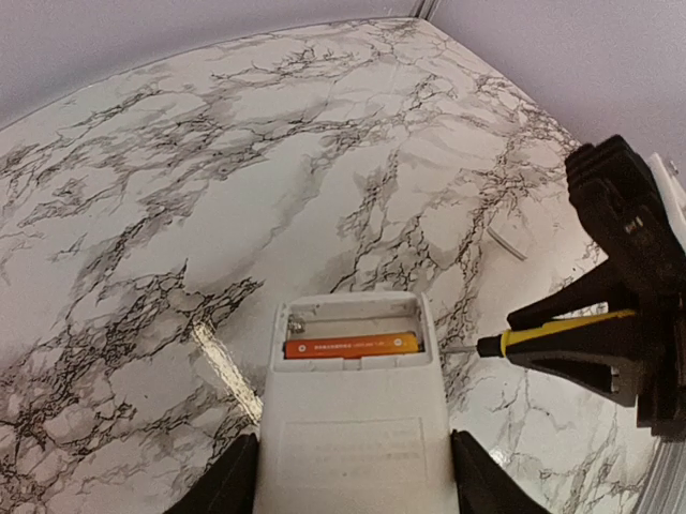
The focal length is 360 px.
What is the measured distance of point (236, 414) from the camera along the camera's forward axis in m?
0.201

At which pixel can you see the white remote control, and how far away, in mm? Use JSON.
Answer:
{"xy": [354, 439], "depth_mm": 87}

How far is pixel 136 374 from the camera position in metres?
0.195

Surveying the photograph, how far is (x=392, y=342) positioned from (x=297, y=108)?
0.311m

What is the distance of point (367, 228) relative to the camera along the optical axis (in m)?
0.294

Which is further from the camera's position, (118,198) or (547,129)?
(547,129)

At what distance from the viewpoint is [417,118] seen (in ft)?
1.290

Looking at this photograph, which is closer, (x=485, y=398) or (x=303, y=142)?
(x=485, y=398)

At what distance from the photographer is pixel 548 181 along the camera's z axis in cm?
40.7

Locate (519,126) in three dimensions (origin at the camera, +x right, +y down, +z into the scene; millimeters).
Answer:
(243, -198, 456)

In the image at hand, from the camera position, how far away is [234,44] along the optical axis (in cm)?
39.4

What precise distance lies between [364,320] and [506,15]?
0.670 meters

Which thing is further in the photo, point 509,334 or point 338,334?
point 509,334

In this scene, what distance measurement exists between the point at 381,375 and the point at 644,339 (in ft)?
0.396

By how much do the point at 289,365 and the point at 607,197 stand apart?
105 millimetres

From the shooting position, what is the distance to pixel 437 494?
7.5 centimetres

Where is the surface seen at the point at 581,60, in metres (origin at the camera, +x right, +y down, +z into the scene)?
(0.388, -0.342, 0.455)

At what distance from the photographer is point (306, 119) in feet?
1.131
